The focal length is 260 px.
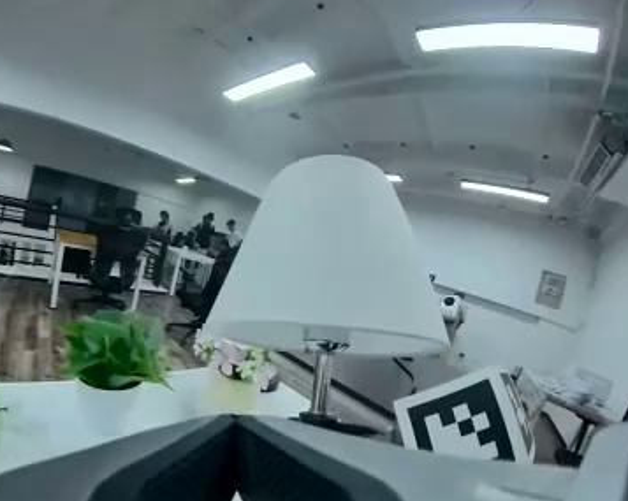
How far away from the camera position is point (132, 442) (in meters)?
0.059

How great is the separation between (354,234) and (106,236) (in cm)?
264.0

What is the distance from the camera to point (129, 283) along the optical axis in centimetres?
226.0

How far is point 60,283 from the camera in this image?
2.283 meters

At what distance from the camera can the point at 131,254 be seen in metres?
2.142

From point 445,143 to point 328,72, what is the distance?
1886 mm

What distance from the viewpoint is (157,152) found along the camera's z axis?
325.4 centimetres

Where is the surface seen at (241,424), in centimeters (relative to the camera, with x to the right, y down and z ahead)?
(-2.5, 6.8, 8.7)

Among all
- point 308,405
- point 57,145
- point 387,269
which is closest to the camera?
point 387,269

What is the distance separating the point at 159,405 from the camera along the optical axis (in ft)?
1.204

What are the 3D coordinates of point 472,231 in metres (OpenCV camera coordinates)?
(2.821, -0.379, 4.730)

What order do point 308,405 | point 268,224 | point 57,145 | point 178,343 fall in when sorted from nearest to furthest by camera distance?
point 268,224 < point 308,405 < point 178,343 < point 57,145

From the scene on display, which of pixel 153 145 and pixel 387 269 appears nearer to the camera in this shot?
pixel 387 269

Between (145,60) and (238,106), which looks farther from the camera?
(238,106)

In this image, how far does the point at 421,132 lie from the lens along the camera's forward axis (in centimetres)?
372.4

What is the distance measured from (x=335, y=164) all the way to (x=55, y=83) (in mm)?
3955

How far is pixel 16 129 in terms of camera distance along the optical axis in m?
1.974

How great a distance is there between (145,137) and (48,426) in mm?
3926

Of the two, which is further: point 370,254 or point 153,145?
point 153,145

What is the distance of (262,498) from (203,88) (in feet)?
14.241

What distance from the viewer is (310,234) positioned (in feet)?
0.620

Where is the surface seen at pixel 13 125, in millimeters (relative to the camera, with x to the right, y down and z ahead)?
(-3712, -1885, 1920)

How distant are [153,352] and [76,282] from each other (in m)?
3.280
